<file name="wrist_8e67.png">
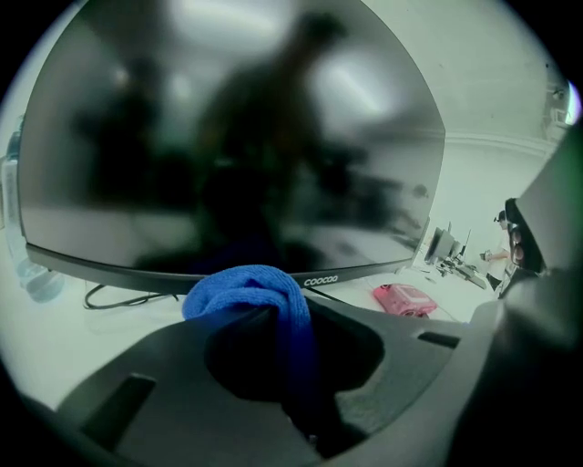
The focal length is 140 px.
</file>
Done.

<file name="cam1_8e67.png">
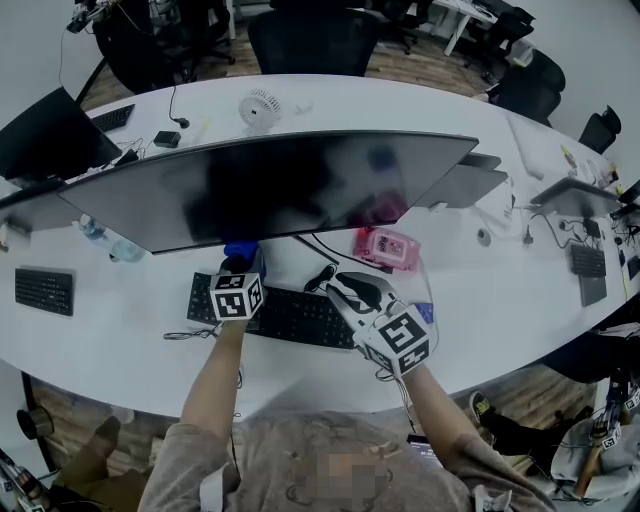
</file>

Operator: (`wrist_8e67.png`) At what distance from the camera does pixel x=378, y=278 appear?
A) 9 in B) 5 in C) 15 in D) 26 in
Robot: C)
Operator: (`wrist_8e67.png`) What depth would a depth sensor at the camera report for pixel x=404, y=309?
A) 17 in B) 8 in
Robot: B)
